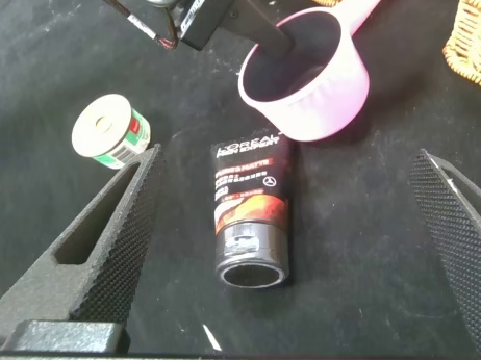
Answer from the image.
Slicing the image top to bottom at a point between the black tube at pixel (252, 158) and the can at pixel (111, 129), would the can at pixel (111, 129) be in the left or right half?
Answer: Left.
To slide the can at pixel (111, 129) horizontally in the image until it touches the black tube at pixel (252, 158), which way does the can at pixel (111, 129) move, left or right?
Answer: Right.
